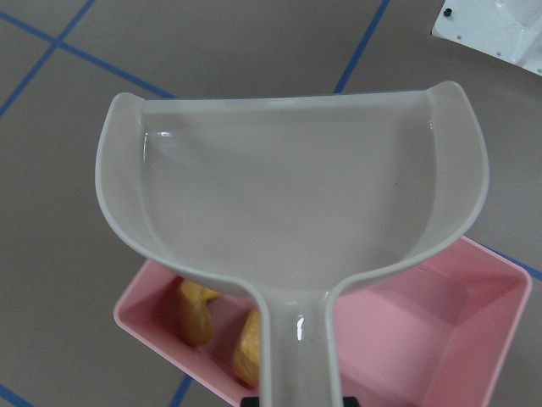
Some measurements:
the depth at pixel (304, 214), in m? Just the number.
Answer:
0.234
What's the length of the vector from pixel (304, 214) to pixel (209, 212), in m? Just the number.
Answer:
0.056
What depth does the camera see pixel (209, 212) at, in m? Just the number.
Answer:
0.233
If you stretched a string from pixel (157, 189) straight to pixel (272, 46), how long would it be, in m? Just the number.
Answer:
0.422
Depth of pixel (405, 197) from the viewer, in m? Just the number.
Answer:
0.230
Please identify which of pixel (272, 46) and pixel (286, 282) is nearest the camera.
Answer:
pixel (286, 282)
